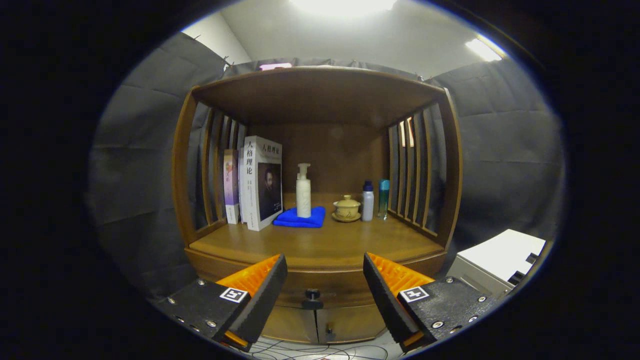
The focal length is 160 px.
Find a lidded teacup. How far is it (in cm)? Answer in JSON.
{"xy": [346, 207], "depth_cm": 45.0}
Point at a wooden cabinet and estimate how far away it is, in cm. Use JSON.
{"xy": [320, 250], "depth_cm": 29.6}
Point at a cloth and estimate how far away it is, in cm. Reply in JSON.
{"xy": [297, 221], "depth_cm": 42.7}
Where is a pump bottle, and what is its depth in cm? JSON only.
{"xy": [303, 190], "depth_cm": 46.0}
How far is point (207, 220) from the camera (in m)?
0.32
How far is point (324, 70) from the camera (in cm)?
20.9
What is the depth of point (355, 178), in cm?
57.7
